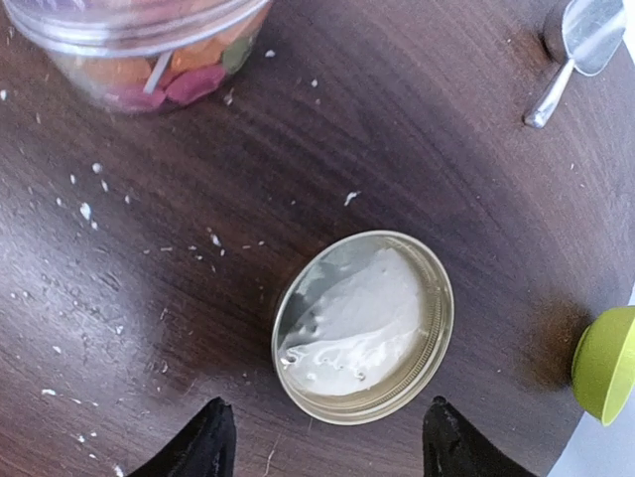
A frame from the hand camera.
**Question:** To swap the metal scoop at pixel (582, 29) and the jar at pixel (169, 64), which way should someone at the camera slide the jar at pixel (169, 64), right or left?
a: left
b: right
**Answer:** b

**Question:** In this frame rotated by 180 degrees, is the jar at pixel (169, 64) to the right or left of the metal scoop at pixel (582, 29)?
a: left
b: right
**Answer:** b

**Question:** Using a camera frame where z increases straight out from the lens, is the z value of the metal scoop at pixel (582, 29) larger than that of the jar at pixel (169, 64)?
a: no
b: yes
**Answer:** b

